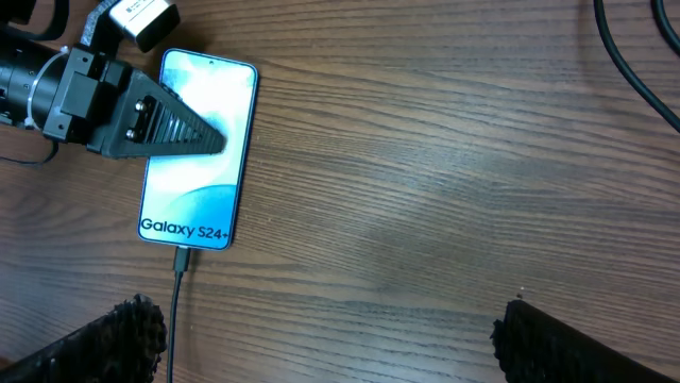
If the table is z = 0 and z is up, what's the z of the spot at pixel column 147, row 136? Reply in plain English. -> Its height is 6.1 cm.
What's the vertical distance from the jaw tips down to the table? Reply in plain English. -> The tips are 17.3 cm up.
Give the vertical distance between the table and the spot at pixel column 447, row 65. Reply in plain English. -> Its height is 0.0 cm.
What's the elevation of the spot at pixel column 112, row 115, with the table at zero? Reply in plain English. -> It's 7.8 cm up.
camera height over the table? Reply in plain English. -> It's 26.4 cm up.
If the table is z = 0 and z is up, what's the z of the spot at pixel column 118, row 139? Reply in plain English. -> It's 7.5 cm up.
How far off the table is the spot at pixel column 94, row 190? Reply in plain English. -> It's 0.0 cm up.
